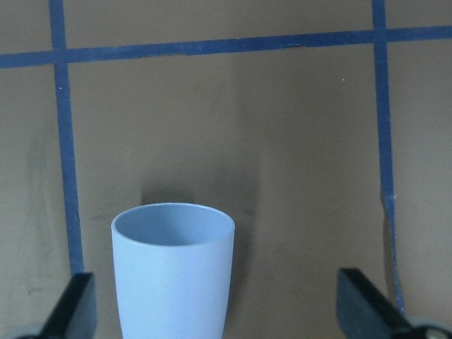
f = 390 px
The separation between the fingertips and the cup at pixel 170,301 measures 3.0 inches.
